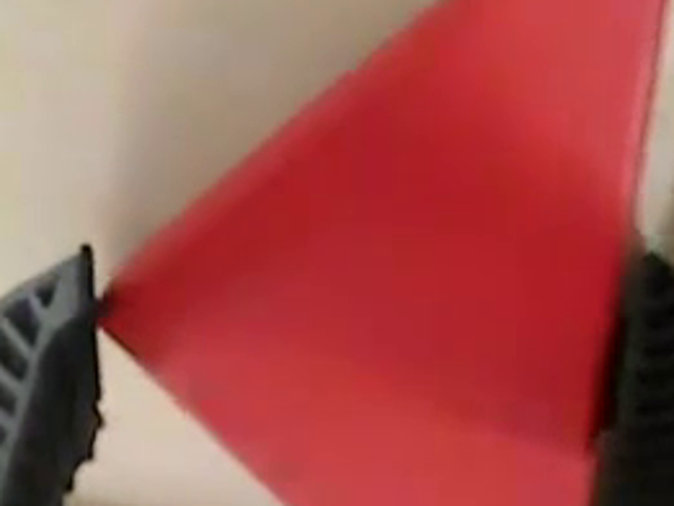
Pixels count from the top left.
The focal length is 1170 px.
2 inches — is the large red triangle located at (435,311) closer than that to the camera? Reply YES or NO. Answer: NO
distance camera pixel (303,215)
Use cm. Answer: Roughly 10.5 centimetres.
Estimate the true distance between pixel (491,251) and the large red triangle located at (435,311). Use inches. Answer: Roughly 0.3 inches.
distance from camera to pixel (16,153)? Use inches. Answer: About 4.4 inches from the camera.
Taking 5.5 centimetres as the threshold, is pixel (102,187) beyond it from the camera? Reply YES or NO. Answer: YES
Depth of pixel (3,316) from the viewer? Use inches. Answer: About 4.1 inches from the camera.
